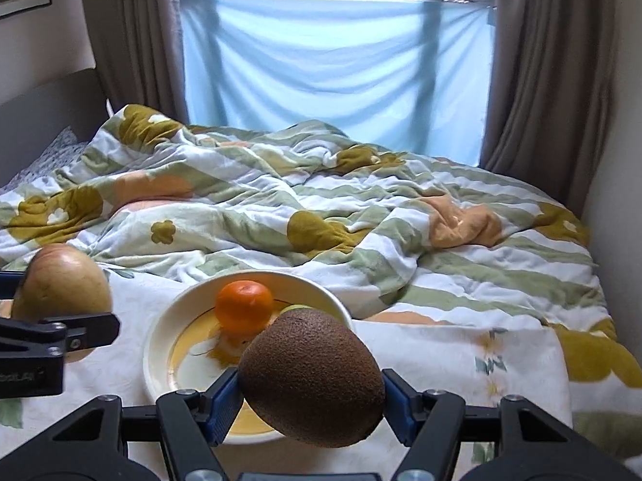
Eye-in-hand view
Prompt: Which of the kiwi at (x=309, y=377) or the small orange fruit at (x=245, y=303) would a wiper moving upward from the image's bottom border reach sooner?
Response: the kiwi

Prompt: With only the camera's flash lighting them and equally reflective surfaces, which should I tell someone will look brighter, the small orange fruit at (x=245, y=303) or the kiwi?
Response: the kiwi

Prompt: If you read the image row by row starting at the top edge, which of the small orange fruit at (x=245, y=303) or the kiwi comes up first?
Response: the small orange fruit

